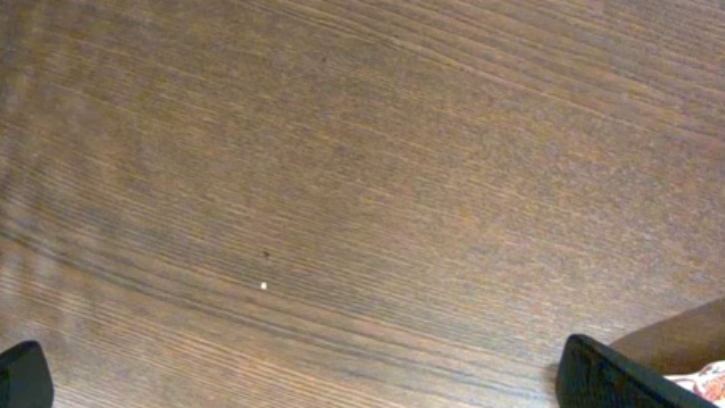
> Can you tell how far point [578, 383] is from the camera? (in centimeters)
9.4 centimeters.
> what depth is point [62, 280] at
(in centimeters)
26.1 centimeters.
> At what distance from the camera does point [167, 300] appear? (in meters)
0.266 meters.
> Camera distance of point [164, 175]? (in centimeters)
26.6 centimeters.
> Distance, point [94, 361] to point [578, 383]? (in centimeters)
25.3 centimeters.
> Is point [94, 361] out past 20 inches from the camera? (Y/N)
N.
